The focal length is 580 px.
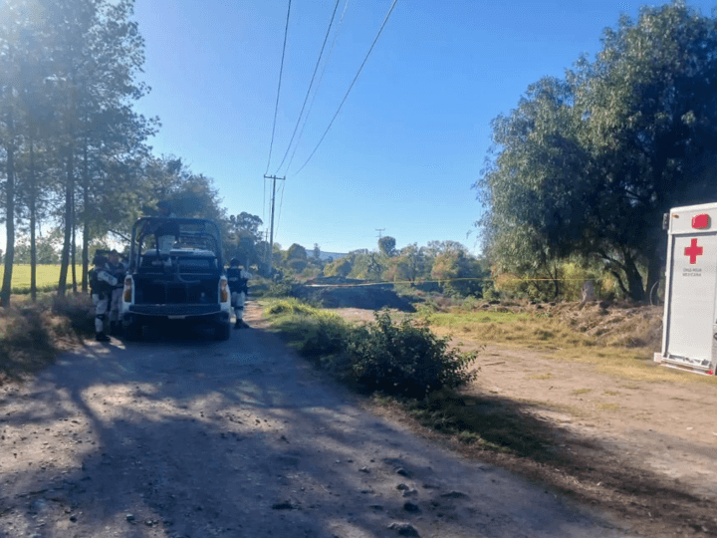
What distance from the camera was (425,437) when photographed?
19.0 ft

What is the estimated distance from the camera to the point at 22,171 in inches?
586

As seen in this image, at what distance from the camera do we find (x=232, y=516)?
3878 mm

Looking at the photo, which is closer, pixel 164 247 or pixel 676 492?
pixel 676 492

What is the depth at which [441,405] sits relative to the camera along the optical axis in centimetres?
678

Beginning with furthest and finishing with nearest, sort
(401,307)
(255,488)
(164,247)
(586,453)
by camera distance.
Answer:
1. (401,307)
2. (164,247)
3. (586,453)
4. (255,488)

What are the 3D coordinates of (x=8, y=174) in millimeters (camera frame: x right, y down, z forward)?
(-8281, -2224, 13712)

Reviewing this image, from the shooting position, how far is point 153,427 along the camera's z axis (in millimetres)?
5842

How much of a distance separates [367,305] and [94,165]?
19.7 meters

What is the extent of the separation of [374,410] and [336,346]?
3.82 m

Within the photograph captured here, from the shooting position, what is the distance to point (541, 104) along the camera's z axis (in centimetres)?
1911

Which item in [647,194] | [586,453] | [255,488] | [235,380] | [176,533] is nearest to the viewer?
[176,533]

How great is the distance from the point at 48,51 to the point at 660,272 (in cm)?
1774

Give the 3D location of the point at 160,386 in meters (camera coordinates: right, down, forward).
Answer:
(-2.68, 1.59, 7.88)

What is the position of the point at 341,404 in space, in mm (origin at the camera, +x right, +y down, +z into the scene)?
(-214, 1665, 7139)

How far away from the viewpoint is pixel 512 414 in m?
6.79

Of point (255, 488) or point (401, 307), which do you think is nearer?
point (255, 488)

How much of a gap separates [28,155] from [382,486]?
14.2 meters

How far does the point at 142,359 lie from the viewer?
10110 millimetres

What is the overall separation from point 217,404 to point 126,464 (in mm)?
2144

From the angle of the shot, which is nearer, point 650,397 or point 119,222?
point 650,397

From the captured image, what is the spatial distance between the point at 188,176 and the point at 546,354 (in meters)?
25.3

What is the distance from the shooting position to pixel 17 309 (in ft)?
43.7
